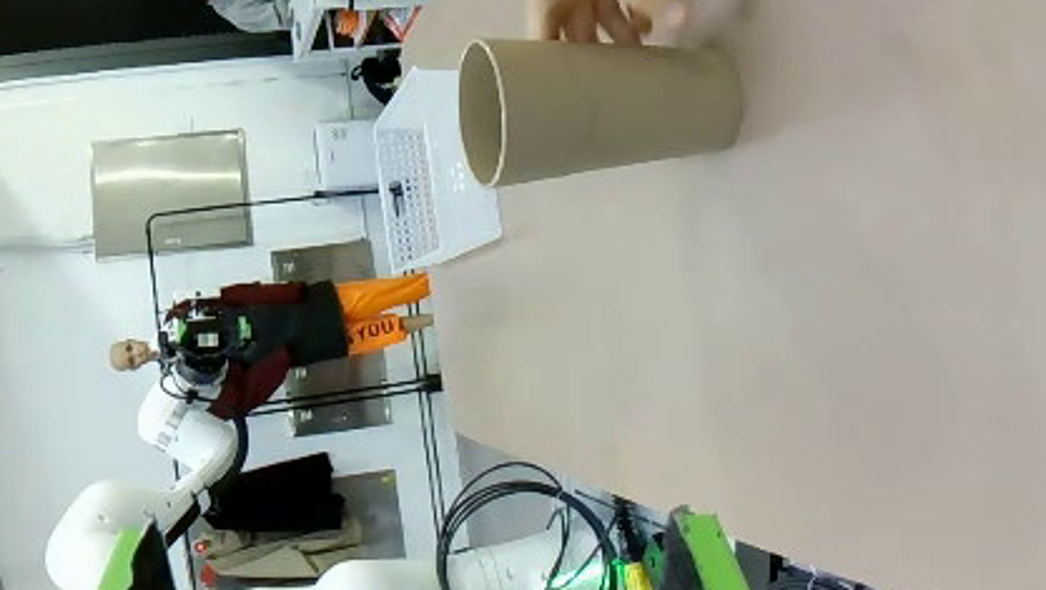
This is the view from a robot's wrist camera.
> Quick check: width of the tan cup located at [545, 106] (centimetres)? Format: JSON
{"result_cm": 6.9}
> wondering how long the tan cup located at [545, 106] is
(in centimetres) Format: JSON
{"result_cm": 17.2}
